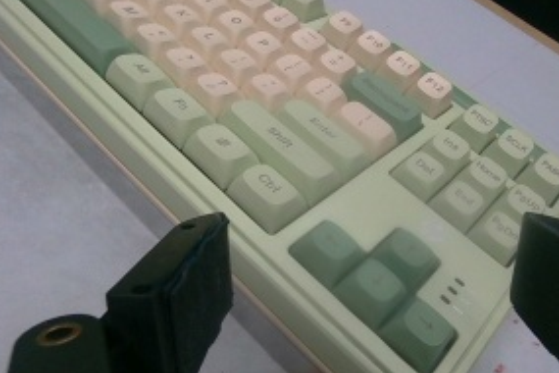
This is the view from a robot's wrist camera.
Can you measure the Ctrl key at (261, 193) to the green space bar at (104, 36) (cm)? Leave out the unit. 9.6
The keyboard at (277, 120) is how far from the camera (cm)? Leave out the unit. 16.3
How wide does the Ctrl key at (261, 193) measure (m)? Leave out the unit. 0.023
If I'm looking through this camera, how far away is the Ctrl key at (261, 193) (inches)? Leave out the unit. 5.5
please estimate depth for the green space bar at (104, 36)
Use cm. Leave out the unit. 16.6
